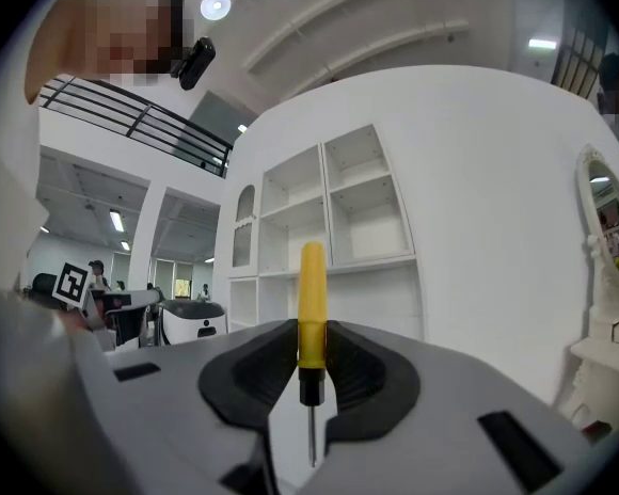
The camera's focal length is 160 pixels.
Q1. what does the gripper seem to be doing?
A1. it's holding a screwdriver up with the tip pointing down in the image.

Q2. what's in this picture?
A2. a gripper with black fingertips holds a yellow and black screwdriver in a big white room, with empty built-in shelves behind it and an ornate white mirror off to the right.

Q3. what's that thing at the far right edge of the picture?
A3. an ornate white mirror

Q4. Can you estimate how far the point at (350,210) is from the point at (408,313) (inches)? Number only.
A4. 22.2

